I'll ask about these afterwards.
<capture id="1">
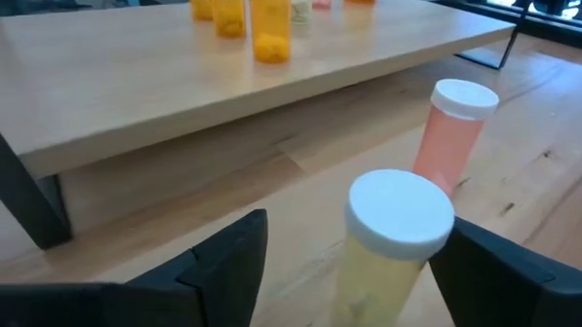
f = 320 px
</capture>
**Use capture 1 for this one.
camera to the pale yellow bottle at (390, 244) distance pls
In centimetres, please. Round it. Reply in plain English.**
I'd estimate 7 cm.

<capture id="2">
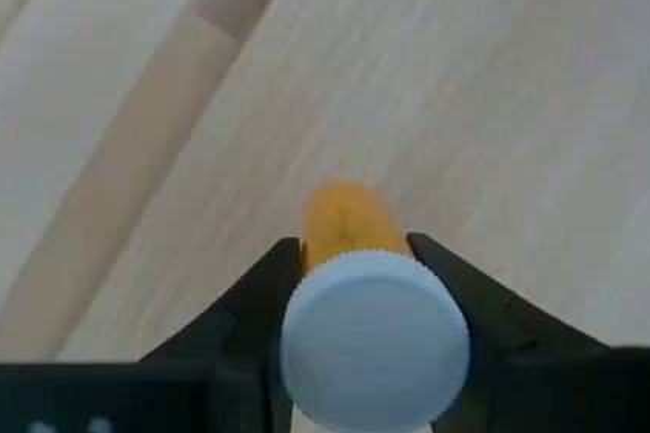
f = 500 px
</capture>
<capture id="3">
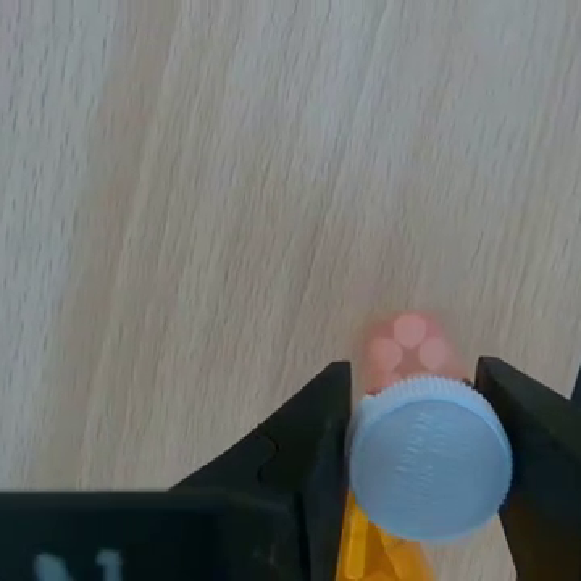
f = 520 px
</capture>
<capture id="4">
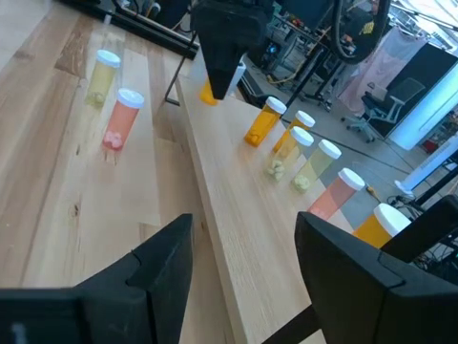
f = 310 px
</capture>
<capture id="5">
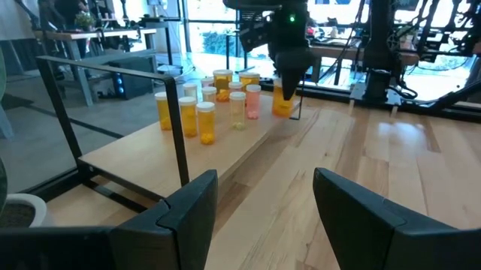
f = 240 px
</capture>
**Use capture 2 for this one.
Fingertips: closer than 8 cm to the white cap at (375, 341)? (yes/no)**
yes

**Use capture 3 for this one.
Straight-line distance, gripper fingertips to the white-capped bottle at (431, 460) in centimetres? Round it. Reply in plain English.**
Approximately 3 cm.

